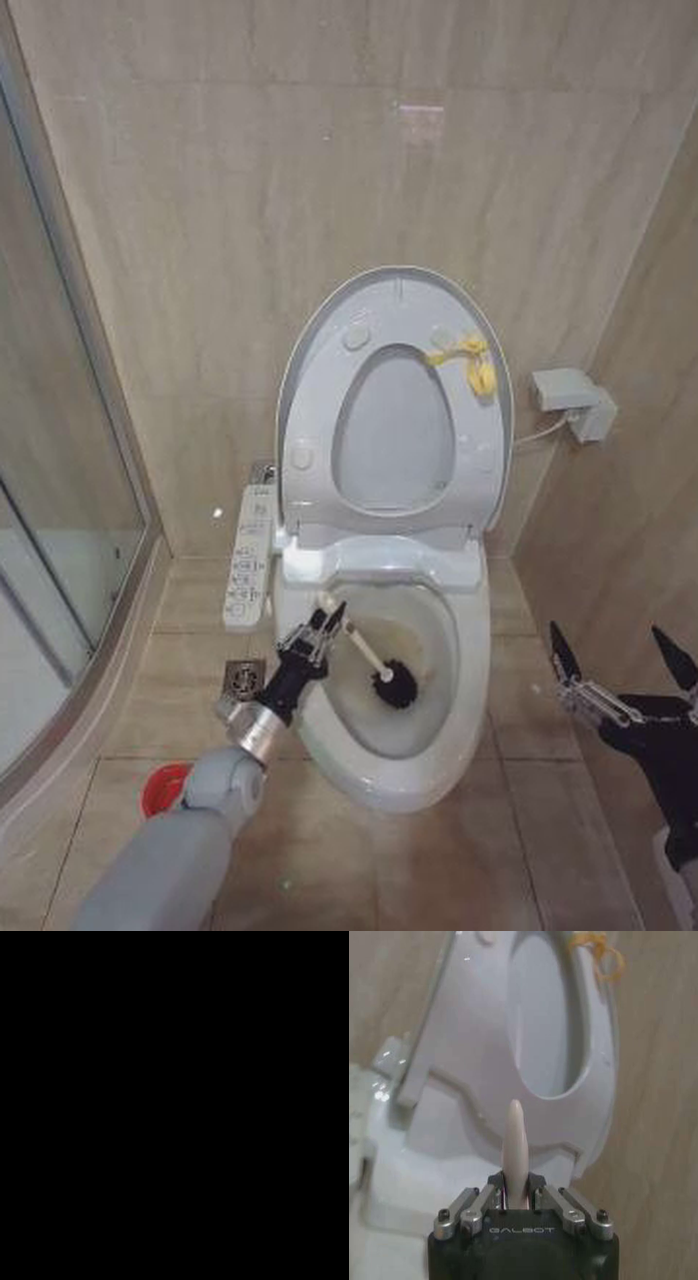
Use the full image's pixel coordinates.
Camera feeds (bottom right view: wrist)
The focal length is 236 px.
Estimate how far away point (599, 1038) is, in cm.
46.9
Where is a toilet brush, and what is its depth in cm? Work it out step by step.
Pixel: (514, 1148)
Edges: (503, 1154), (529, 1154)
Size in pixels = 529 − 503 = 26 px
True size ≈ 2.0 cm
Distance = focal length × true size ÷ size in pixels = 236 × 2.0 ÷ 26 = 18.2 cm
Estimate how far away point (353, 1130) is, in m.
0.199
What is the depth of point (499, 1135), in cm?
38.2
